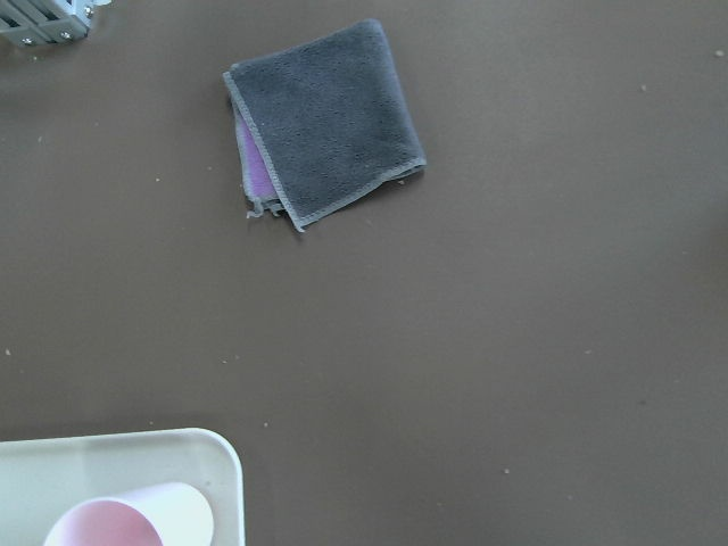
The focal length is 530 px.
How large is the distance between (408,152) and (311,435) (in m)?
0.206

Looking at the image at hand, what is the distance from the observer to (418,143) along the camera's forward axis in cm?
37.2

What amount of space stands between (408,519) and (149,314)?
23.3cm

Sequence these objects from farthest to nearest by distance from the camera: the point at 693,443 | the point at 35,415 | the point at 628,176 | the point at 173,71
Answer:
the point at 173,71 → the point at 35,415 → the point at 628,176 → the point at 693,443

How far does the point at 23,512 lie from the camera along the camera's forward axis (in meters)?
0.376

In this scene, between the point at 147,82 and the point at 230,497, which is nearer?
the point at 230,497

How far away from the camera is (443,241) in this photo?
370 mm

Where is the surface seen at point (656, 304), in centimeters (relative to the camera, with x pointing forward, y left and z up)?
(34.6, -19.2, -2.2)

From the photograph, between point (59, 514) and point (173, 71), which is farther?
point (173, 71)

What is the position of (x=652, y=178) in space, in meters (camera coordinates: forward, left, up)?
(0.359, -0.196, 0.064)

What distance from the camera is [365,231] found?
378 mm

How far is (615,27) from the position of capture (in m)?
0.378

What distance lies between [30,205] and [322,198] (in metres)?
0.236

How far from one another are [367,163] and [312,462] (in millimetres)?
211

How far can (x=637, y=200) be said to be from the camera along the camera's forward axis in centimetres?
35.8

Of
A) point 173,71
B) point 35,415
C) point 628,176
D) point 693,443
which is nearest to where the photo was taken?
point 693,443

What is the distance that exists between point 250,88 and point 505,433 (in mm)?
303

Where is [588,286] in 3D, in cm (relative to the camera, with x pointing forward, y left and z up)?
(35.3, -15.0, -1.0)

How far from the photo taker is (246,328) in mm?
378

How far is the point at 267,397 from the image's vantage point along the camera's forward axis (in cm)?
36.8

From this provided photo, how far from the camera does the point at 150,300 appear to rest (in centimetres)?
39.0

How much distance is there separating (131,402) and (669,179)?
408mm
